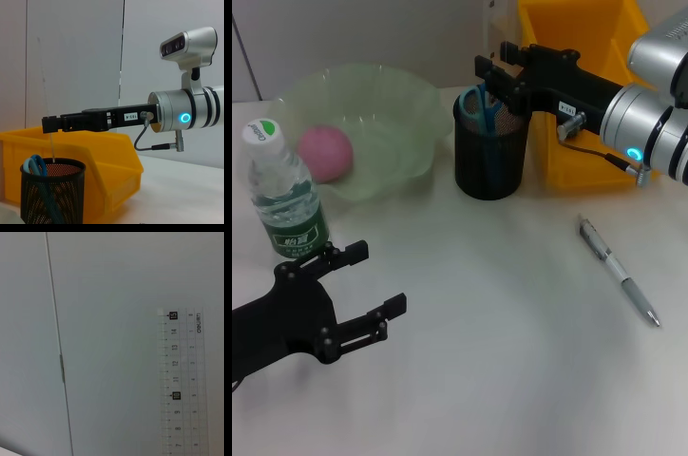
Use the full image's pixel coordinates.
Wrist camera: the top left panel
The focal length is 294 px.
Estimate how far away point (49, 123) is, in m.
0.38
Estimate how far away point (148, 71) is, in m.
0.87
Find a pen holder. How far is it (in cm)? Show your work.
Position in the image: (52, 195)
Edges: (21, 191), (83, 191)
Size in the image = 83 - 21 = 62 px
Real size ≈ 7.7 cm
Depth = focal length * real size / size in the image = 294 * 7.7 / 62 = 36.5 cm
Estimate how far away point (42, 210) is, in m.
0.35
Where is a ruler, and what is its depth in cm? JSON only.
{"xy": [46, 99], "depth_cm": 58.7}
